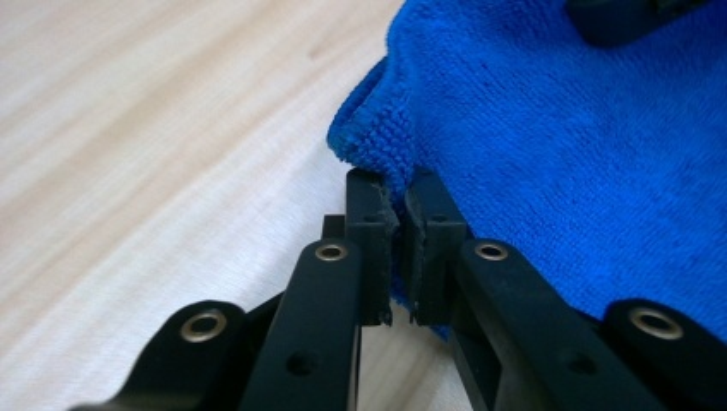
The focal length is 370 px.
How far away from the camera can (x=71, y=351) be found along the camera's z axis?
0.11 m

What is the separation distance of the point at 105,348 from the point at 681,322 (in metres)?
0.14

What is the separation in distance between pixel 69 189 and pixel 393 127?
0.13 m

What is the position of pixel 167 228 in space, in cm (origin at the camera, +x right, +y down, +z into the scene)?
(-6.7, 0.8, 12.8)

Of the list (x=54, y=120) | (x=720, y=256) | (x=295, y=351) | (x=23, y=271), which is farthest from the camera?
(x=54, y=120)

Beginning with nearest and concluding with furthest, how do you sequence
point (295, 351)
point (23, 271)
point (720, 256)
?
point (295, 351)
point (720, 256)
point (23, 271)

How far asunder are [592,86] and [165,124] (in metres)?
0.15

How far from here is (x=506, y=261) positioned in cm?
7.1

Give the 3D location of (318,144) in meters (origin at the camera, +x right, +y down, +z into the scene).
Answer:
(-0.016, -0.022, 0.138)

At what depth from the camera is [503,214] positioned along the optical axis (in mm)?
108

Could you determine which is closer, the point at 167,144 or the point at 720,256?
the point at 720,256

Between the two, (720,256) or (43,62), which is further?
(43,62)

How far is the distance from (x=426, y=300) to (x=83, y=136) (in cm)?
14.7

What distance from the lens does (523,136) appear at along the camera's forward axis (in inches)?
4.34

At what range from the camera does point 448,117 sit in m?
0.10

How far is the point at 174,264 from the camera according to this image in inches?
4.83

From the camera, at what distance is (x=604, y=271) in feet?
0.35

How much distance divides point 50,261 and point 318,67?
120 mm

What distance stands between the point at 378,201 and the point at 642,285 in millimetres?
81

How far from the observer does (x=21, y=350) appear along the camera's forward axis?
0.374 ft

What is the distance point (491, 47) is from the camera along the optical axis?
0.11 meters

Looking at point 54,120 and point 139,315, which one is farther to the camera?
point 54,120

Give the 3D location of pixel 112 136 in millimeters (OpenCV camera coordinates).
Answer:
(-98, -27, 145)
